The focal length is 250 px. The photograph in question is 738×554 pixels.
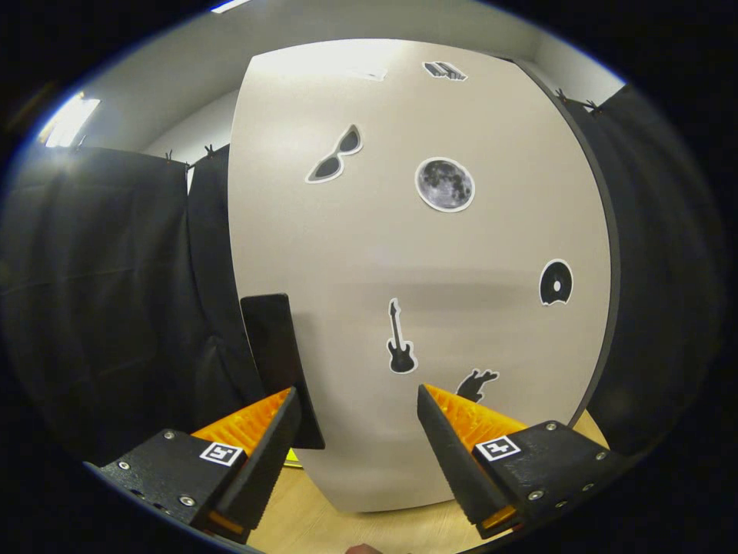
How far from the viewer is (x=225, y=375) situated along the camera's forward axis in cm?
89.3

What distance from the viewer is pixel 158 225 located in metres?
0.742

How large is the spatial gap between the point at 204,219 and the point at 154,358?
71.6cm

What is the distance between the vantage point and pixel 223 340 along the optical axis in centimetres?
92.8

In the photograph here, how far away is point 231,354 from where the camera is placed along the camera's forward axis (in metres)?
0.934

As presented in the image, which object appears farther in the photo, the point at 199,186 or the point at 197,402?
the point at 199,186

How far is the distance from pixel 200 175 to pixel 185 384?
111.6cm

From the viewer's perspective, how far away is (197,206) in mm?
947

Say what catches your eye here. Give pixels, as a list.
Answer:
- moon (444,185)
- wooden floor (322,524)
- dark vertical handle (279,362)
- disc (556,282)
- shoe cabinet door (397,253)
- guitar (401,338)

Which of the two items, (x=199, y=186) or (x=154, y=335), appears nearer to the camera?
(x=154, y=335)

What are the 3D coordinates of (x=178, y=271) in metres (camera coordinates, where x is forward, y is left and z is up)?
(0.811, 0.768, 0.037)

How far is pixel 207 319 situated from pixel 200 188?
0.722 m

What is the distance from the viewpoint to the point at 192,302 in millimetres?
845

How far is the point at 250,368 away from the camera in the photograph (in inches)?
37.74

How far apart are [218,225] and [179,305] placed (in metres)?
0.427

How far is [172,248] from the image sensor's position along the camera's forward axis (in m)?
0.800

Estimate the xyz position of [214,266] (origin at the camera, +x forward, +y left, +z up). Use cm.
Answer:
(93.6, 65.8, 5.8)
